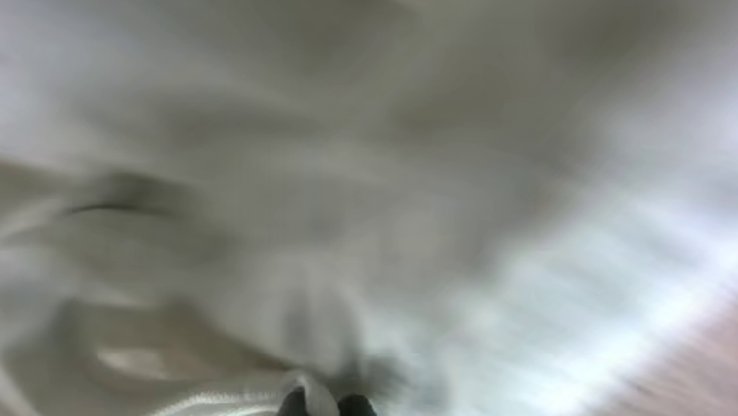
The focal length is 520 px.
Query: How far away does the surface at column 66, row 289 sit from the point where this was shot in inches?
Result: About 5.1 inches
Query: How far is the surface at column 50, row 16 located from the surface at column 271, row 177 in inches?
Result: About 2.1 inches
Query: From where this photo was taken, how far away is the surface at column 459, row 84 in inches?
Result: About 3.9 inches
